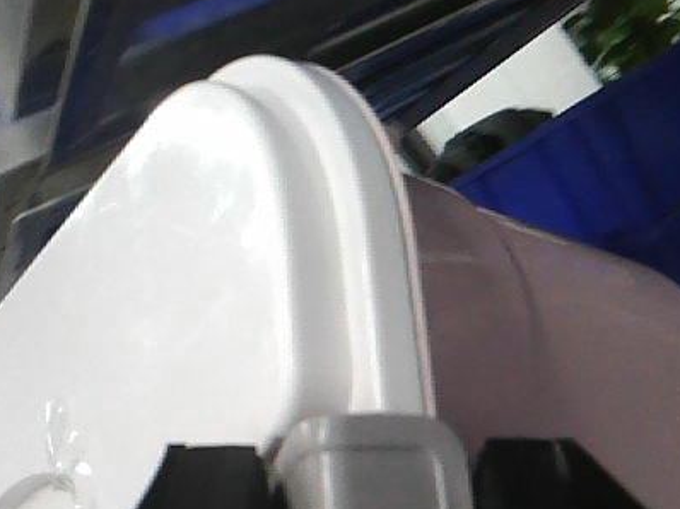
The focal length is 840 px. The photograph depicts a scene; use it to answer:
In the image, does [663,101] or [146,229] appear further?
[663,101]

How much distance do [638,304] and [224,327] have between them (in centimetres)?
13.7

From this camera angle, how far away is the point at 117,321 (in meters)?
0.191

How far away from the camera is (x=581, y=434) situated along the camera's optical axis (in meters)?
0.201

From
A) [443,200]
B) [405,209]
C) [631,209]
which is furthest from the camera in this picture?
[631,209]

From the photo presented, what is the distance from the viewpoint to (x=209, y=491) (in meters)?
0.098

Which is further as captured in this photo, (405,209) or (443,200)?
(443,200)

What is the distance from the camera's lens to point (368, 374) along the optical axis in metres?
0.127

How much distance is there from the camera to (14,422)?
0.238 meters

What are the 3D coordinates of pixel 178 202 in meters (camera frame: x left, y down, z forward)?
(0.032, -0.010, 0.171)

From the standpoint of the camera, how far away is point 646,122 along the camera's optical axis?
3.006 ft

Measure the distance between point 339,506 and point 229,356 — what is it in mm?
52

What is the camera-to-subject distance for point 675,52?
92.5 cm

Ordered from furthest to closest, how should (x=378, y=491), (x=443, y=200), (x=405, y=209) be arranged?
(x=443, y=200) > (x=405, y=209) > (x=378, y=491)

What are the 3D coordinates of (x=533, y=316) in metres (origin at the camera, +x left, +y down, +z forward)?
(-0.046, 0.015, 0.198)

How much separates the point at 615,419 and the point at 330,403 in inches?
4.39

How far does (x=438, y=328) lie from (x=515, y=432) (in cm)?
3.6

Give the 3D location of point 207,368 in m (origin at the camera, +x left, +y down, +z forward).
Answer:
(0.024, 0.021, 0.155)

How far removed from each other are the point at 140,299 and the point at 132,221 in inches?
0.71

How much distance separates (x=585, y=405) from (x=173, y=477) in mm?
130

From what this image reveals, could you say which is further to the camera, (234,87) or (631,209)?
(631,209)

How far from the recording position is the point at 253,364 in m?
0.141

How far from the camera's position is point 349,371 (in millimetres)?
130
